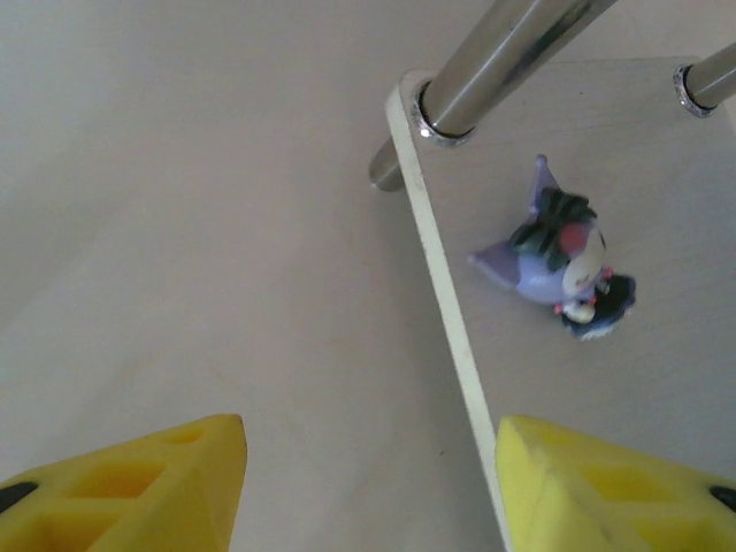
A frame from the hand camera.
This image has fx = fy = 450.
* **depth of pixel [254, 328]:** 0.213 m
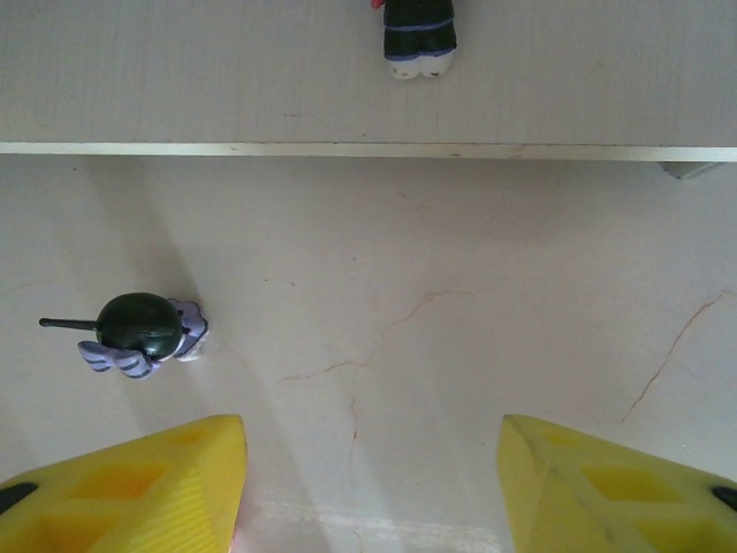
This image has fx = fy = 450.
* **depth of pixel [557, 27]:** 0.151 m
